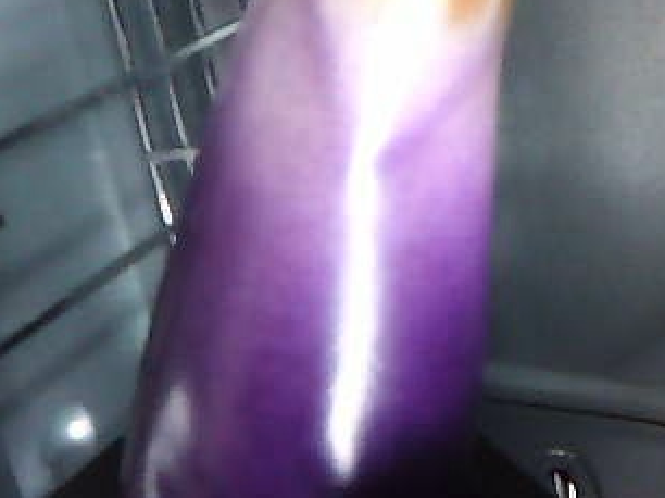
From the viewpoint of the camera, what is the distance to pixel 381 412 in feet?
0.274

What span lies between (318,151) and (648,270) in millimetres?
221

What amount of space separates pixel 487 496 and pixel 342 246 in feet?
0.110

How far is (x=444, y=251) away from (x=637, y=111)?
19.5 centimetres

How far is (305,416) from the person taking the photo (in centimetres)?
8.3

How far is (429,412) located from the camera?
86 millimetres

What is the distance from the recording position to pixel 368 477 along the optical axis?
0.273 ft

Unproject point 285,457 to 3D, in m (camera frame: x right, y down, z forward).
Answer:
(-0.004, 0.018, 0.083)

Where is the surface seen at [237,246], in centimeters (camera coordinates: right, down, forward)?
(-0.8, 0.0, 8.5)

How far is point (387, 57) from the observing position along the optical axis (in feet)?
0.277

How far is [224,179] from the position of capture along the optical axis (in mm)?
87

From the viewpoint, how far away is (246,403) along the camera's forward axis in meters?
0.084

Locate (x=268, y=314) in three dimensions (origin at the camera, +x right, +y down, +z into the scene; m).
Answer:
(-0.006, 0.006, 0.084)

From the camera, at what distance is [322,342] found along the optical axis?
83mm

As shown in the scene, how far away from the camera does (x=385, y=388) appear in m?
0.084
